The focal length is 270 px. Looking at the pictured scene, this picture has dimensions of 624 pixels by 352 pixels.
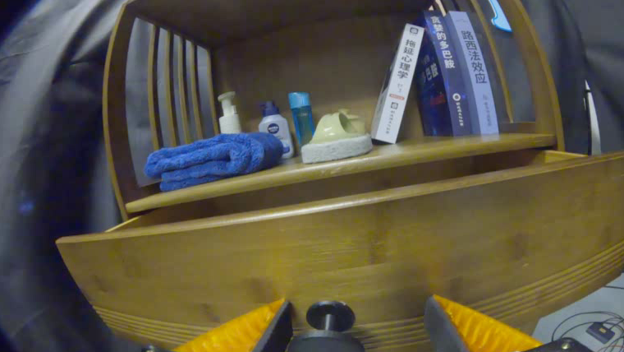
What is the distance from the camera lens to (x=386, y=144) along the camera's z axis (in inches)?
16.53

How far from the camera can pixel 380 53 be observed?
560 mm

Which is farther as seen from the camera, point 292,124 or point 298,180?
point 292,124

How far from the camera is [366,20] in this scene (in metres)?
0.548

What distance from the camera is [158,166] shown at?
332 millimetres

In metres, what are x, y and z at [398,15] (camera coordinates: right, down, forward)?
(0.188, -0.468, 0.530)

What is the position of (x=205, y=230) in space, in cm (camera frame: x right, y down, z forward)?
(-6.5, 3.6, 15.1)

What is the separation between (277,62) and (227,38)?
159 millimetres

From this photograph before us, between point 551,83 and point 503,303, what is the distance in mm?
270

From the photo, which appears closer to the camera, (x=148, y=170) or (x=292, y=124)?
(x=148, y=170)

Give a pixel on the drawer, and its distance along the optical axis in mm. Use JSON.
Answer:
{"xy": [351, 247], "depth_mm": 139}

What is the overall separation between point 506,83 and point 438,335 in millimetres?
385

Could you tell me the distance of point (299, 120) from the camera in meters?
0.537

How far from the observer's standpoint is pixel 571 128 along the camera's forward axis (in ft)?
1.602

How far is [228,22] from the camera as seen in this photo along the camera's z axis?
19.03 inches

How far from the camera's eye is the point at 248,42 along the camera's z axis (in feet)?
1.953

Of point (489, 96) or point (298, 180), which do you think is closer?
point (298, 180)

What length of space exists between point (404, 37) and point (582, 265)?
446mm
